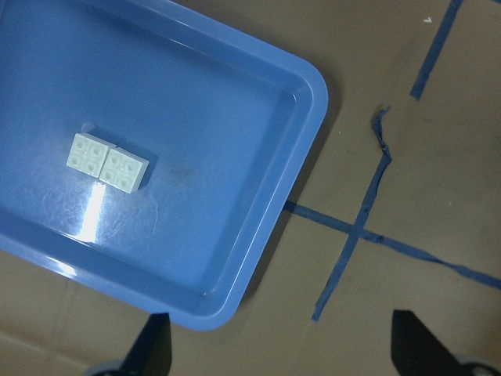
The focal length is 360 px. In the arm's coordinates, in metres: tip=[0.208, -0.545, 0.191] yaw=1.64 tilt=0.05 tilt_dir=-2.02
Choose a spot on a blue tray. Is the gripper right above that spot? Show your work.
Blue tray: pixel (223, 110)
Where the gripper would land: (273, 229)
Error right in the picture ~ -0.045 m
Error up in the picture ~ 0.115 m
Picture right, in the arm's axes = (cos(yaw), sin(yaw)) = (cos(1.64), sin(1.64)) = (-0.069, 0.998)
Picture up, in the arm's axes = (-sin(yaw), cos(yaw)) = (-0.998, -0.069)
Move = error right * picture right + error up * picture up = -0.045 * (-0.069, 0.998) + 0.115 * (-0.998, -0.069) = (-0.112, -0.053) m
Goal = tip + move = (0.208, -0.545) + (-0.112, -0.053) = (0.096, -0.598) m
Distance to move = sqrt((-0.112)**2 + (-0.053)**2) = 0.124 m
Lined up (within 0.02 m)? 0.124 >= 0.02, so no
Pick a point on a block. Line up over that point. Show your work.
Block: pixel (124, 168)
Where the gripper would land: (273, 229)
Error right in the picture ~ -0.136 m
Error up in the picture ~ 0.063 m
Picture right, in the arm's axes = (cos(yaw), sin(yaw)) = (cos(1.64), sin(1.64)) = (-0.069, 0.998)
Picture up, in the arm's axes = (-sin(yaw), cos(yaw)) = (-0.998, -0.069)
Move = error right * picture right + error up * picture up = -0.136 * (-0.069, 0.998) + 0.063 * (-0.998, -0.069) = (-0.053, -0.140) m
Goal = tip + move = (0.208, -0.545) + (-0.053, -0.140) = (0.155, -0.685) m
Distance to move = sqrt((-0.053)**2 + (-0.140)**2) = 0.150 m
Lined up to begin with (within 0.02 m)? 0.150 >= 0.02, so no
